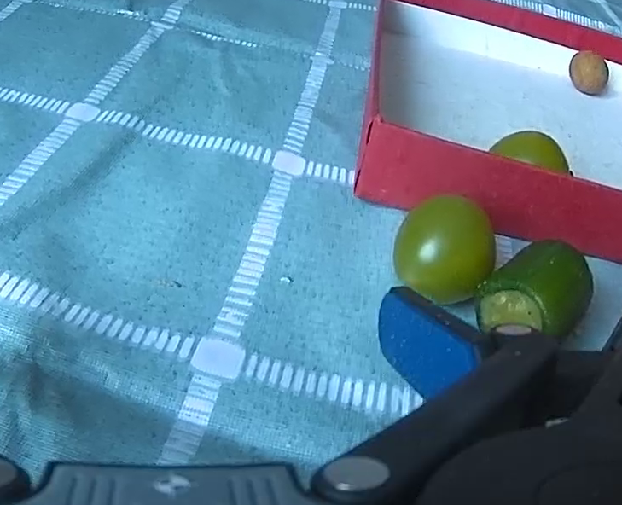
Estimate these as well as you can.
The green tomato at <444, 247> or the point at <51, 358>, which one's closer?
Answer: point at <51, 358>
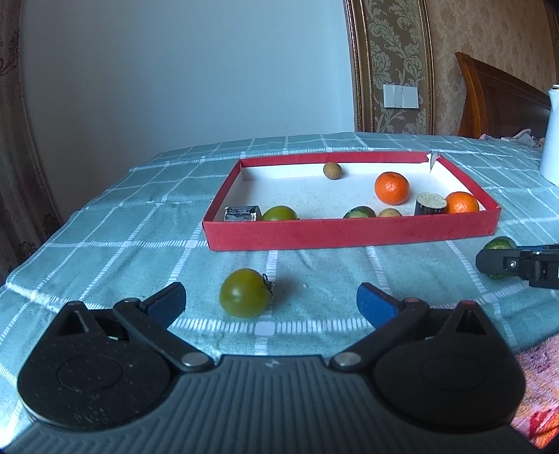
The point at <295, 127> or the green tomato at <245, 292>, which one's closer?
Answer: green tomato at <245, 292>
